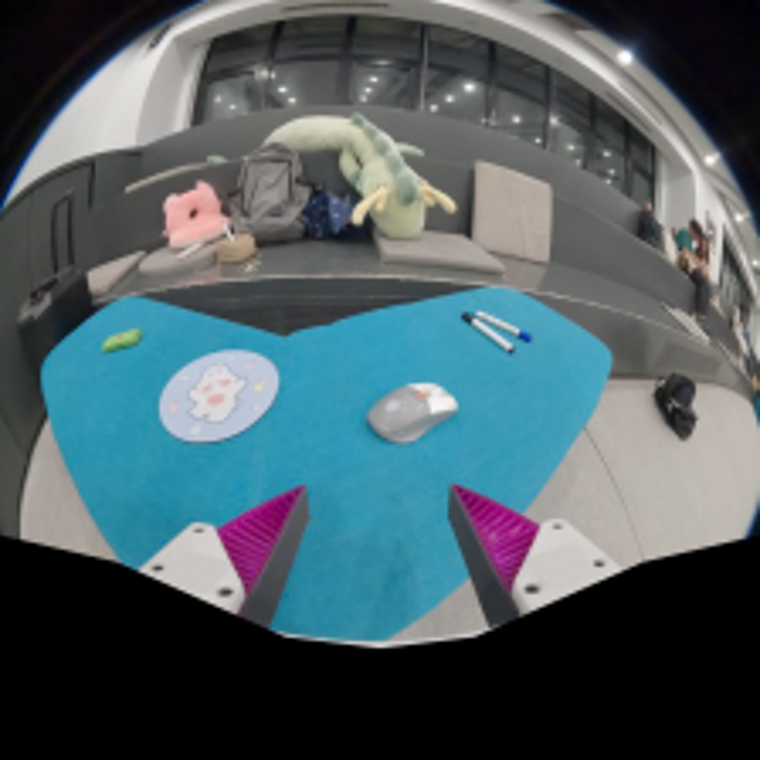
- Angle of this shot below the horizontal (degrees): 39°
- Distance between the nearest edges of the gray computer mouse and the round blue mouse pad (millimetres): 141 mm
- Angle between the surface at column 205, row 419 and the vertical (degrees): 89°
